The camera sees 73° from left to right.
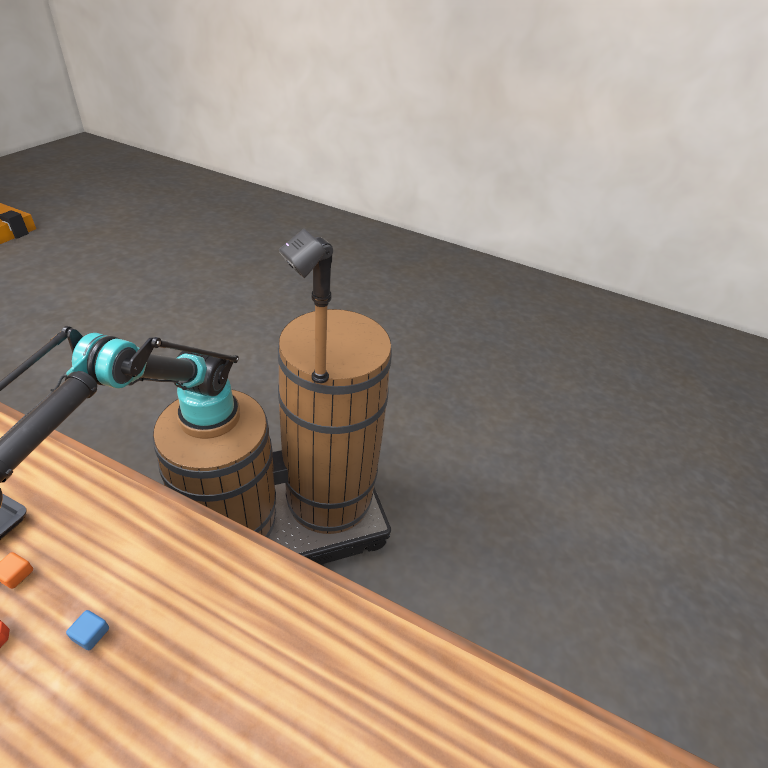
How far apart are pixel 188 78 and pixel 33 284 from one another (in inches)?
95.39

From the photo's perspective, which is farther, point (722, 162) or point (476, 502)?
point (722, 162)

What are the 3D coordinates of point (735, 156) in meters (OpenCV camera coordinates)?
(2.206, -1.428, 3.246)

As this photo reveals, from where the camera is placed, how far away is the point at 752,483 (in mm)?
2746

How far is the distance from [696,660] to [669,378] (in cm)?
182.6

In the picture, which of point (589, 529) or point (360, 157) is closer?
point (589, 529)

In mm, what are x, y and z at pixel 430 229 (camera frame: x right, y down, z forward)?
(399, -1326, 4441)

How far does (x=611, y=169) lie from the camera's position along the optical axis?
3.58 metres

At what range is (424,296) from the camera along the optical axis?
3774 millimetres

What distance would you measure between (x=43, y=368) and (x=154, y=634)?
2.28m

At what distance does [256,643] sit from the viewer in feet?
3.87

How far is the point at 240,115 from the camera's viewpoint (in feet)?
15.02

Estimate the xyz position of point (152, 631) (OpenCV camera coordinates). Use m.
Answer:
(-0.527, 0.563, 1.176)

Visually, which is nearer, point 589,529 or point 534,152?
point 589,529

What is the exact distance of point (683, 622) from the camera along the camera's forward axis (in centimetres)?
214.7

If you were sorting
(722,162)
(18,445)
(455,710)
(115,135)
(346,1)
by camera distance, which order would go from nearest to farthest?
(18,445), (455,710), (722,162), (346,1), (115,135)

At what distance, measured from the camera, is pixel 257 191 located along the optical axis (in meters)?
4.81

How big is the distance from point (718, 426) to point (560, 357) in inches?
38.59

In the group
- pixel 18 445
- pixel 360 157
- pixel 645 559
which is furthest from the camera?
pixel 360 157

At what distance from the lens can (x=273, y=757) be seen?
3.368ft

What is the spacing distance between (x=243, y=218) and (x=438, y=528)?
3237 millimetres

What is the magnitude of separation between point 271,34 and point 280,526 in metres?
3.86

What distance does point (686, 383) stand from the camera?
3.32 meters
